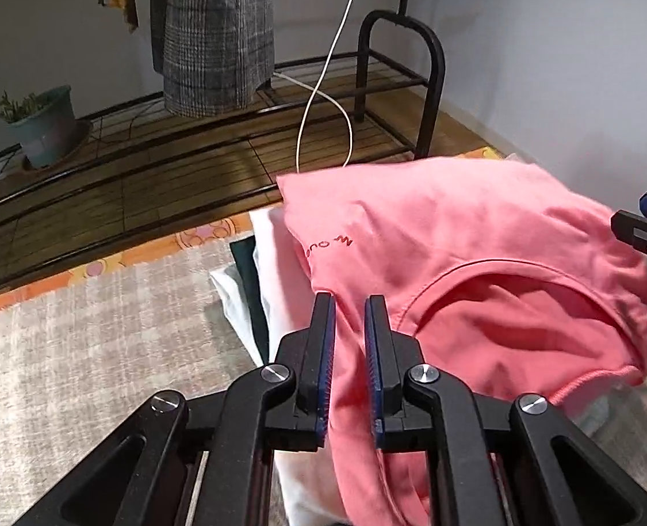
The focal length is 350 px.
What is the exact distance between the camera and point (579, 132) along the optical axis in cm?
75.6

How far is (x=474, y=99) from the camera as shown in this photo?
1.046 metres

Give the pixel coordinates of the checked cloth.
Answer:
(30, 370)

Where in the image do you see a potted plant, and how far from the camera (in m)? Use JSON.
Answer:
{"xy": [42, 128], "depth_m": 0.476}

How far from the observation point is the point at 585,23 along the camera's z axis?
566mm

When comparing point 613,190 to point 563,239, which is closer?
point 563,239

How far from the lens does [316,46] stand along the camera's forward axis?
1.087 m

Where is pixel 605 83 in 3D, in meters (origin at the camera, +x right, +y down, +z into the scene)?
(0.714, -0.432, 0.610)

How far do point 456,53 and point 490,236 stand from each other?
3.690 feet

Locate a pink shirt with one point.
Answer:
[467,255]

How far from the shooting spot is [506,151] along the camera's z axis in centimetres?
102.6

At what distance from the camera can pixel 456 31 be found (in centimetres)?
95.0

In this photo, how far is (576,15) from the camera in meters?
0.575

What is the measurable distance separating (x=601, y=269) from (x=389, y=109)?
1071mm

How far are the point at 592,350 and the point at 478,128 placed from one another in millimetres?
1129

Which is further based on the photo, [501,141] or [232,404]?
[501,141]

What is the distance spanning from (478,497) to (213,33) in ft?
1.519

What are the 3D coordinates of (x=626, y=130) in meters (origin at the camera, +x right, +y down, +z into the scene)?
(0.769, -0.309, 0.621)

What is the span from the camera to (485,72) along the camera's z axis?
3.101 feet

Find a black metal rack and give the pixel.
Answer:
[404,82]
